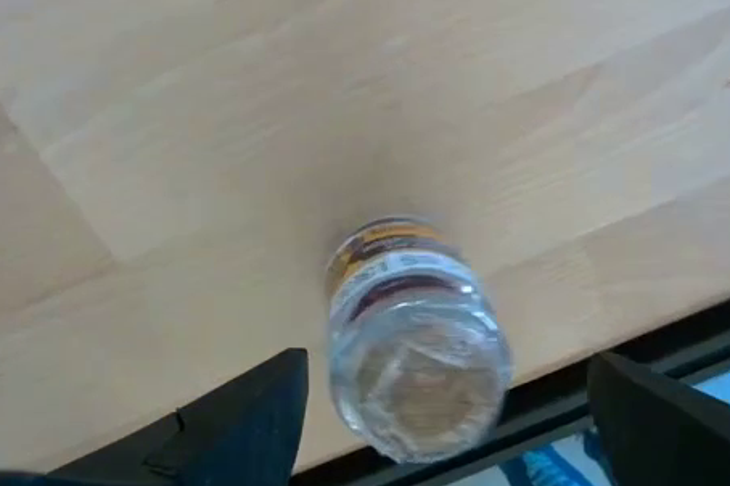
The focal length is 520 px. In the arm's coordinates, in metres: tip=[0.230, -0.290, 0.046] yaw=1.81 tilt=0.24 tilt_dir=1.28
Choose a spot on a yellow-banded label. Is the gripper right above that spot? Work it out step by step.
Yellow-banded label: pixel (391, 234)
Where the gripper would land: (446, 373)
Error right in the picture ≈ -0.004 m
Error up in the picture ≈ 0.017 m
Picture right, in the arm's axes = (cos(yaw), sin(yaw)) = (cos(1.81), sin(1.81)) = (-0.237, 0.972)
Picture up, in the arm's axes = (-sin(yaw), cos(yaw)) = (-0.972, -0.237)
Move = error right · picture right + error up · picture up = -0.004 · (-0.237, 0.972) + 0.017 · (-0.972, -0.237) = (-0.016, -0.008) m
New position = tip + move = (0.230, -0.290) + (-0.016, -0.008) = (0.214, -0.298) m
Distance to move = √((-0.016)² + (-0.008)²) = 0.018 m
Lined up (within 0.02 m)? 0.018 < 0.02, so yes
